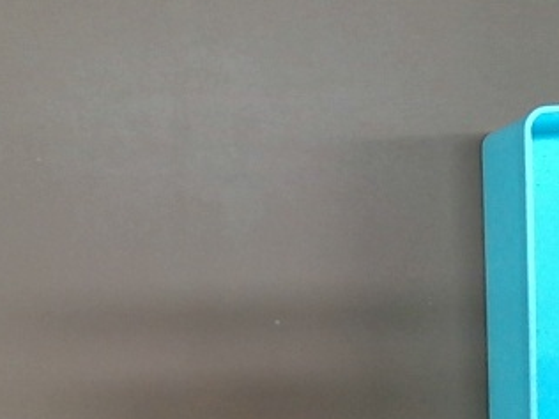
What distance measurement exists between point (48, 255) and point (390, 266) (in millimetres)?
276

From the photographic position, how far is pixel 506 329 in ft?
1.706

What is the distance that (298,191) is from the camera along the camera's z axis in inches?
21.82

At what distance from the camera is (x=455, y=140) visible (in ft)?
1.850

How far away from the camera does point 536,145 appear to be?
1.859 ft

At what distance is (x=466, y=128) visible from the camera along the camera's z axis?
0.564 m

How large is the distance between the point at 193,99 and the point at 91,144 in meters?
0.089

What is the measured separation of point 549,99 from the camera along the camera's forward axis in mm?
570

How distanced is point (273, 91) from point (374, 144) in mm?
90

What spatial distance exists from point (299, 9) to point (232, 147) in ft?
0.391

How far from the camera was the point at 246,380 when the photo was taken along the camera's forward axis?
1.818 feet

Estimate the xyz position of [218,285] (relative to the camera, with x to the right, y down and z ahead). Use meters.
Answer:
(-0.050, 0.062, 0.550)

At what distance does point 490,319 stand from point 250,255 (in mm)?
198

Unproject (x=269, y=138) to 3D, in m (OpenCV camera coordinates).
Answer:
(-0.009, -0.055, 0.551)

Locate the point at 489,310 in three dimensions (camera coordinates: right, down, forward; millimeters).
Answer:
(167, 82, 563)

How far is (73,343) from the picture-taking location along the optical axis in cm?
54.1

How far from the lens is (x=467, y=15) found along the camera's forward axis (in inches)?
22.15

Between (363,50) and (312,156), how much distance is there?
0.092 metres
